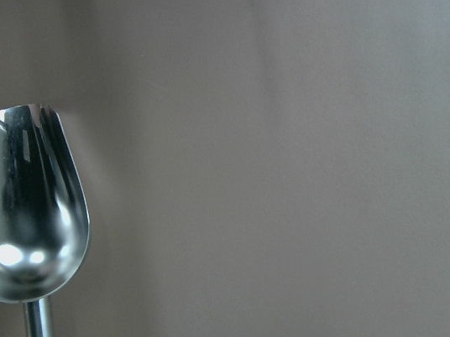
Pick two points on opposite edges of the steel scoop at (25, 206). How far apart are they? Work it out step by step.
True size ≈ 14.8 cm
Endpoints: (18, 301), (33, 105)
Size in the image = √((33 - 18)² + (301 - 105)²) = 197 px
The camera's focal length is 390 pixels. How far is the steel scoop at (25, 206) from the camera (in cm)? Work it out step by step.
Depth = focal length × true size / size in the image = 390 × 14.8 / 197 = 29.3 cm
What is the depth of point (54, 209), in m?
0.30
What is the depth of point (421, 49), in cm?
32.9
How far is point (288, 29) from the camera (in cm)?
32.4
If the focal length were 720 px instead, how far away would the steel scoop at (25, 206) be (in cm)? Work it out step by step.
Depth = focal length × true size / size in the image = 720 × 14.8 / 197 = 54.1 cm
